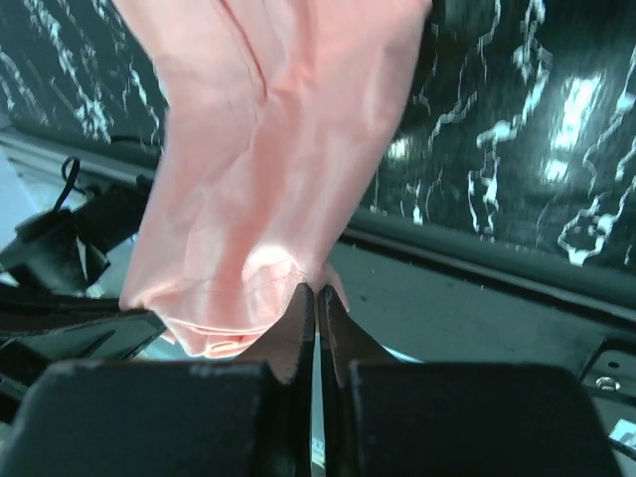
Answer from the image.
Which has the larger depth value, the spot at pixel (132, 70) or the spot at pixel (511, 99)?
The spot at pixel (132, 70).
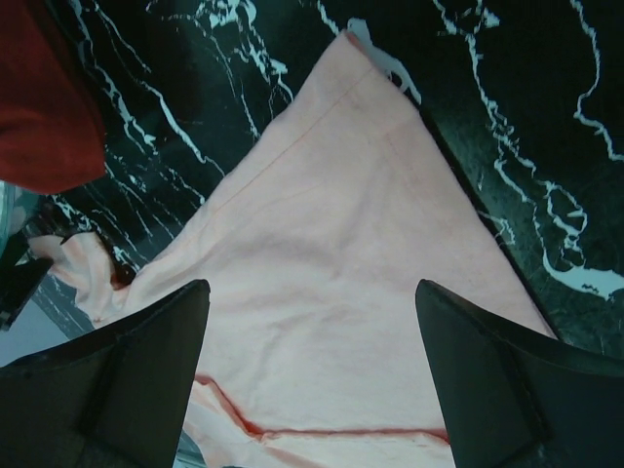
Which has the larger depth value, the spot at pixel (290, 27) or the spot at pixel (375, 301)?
The spot at pixel (375, 301).
